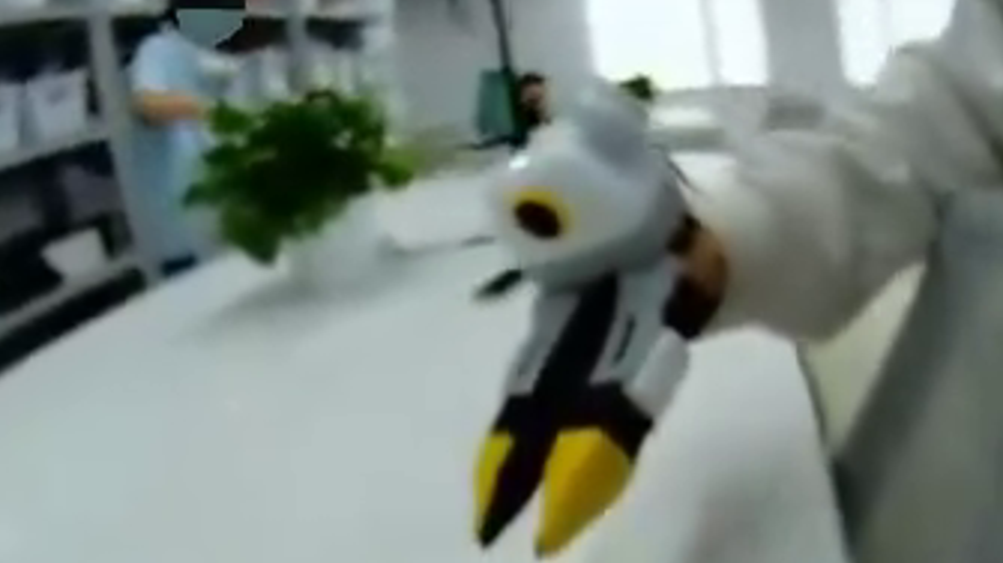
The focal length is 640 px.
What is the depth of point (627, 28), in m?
4.211
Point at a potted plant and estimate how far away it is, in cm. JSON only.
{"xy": [285, 169], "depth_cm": 80.2}
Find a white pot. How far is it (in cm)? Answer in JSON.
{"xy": [336, 259], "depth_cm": 88.9}
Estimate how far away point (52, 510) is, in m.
0.450
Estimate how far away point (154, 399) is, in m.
0.639
